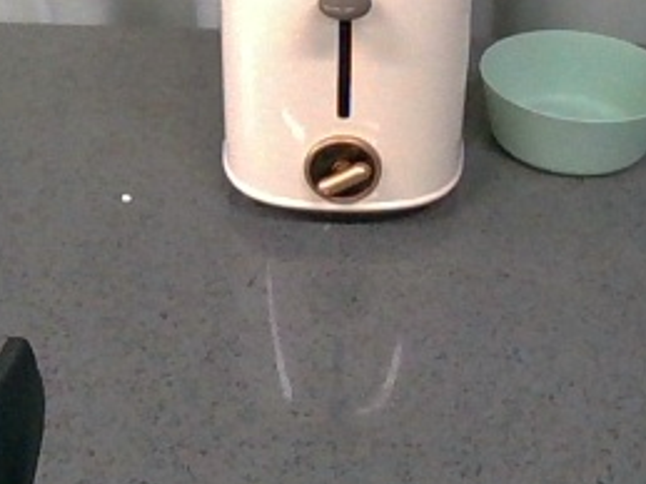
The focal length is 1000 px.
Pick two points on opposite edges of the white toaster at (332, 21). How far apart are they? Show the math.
Actual span ≈ 12.0 cm
Opposite edges: (223, 21), (467, 21)
Span in the image = 467 − 223 = 244 px
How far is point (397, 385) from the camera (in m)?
0.439
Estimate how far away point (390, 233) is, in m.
0.542
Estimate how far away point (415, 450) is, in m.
0.407
